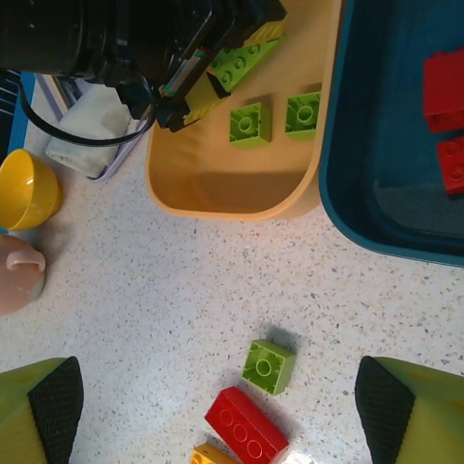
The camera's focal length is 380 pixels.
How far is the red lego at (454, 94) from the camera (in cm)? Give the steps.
Real size: about 4.7 cm
Edge pixels: (454, 52), (454, 129)
Size in pixels = 129 - 52 = 77 px
Distance from the camera = focal length * real size / size in pixels = 380 * 4.7 / 77 = 23.2 cm
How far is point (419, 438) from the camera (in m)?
0.067
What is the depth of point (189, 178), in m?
0.376
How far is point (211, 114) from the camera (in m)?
0.382
